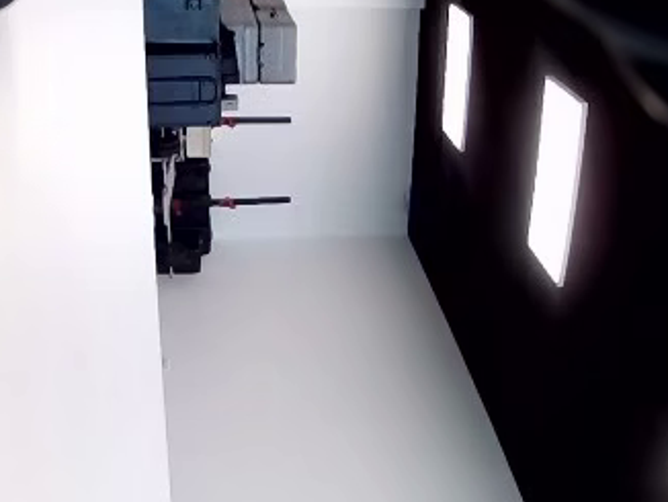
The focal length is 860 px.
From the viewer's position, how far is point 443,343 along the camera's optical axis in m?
3.912

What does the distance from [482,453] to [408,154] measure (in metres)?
1.607

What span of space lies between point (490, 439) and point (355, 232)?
1557 mm

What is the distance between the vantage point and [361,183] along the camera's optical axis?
4449mm

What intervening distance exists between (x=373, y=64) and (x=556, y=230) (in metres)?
1.405

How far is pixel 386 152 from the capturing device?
14.179ft

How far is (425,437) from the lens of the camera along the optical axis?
344.6cm

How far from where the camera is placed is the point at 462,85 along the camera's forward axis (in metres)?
3.754

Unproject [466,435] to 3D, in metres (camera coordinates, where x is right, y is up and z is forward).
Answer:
(0.565, -0.764, 3.471)

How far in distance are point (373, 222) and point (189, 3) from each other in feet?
5.326

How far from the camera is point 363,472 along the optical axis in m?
3.286

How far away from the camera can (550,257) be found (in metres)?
3.144

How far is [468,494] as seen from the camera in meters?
3.216

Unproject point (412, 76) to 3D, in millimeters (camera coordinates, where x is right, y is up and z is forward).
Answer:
(392, 831, 4053)

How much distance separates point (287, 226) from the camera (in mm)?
4642

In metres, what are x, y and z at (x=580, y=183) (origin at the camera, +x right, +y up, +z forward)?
(0.886, 0.232, 2.932)

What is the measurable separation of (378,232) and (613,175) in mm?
2025

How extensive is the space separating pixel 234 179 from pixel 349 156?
2.103ft
